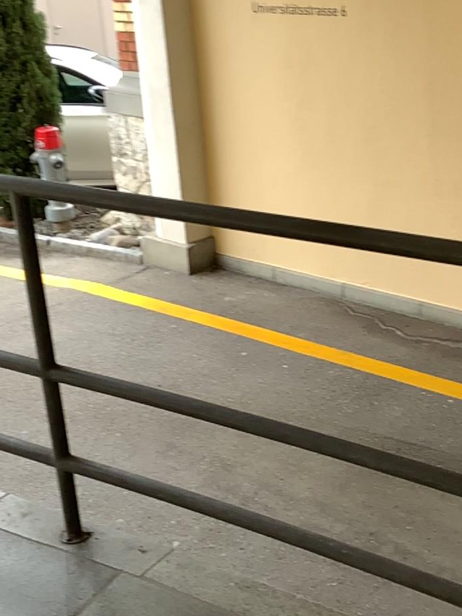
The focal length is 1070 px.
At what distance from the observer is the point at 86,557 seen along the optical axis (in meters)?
2.67

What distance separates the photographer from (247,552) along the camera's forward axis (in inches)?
126

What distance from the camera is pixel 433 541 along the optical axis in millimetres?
4163

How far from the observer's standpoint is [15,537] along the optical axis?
2771 mm

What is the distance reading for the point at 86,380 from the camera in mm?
2481

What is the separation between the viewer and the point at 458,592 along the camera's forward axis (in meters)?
1.91
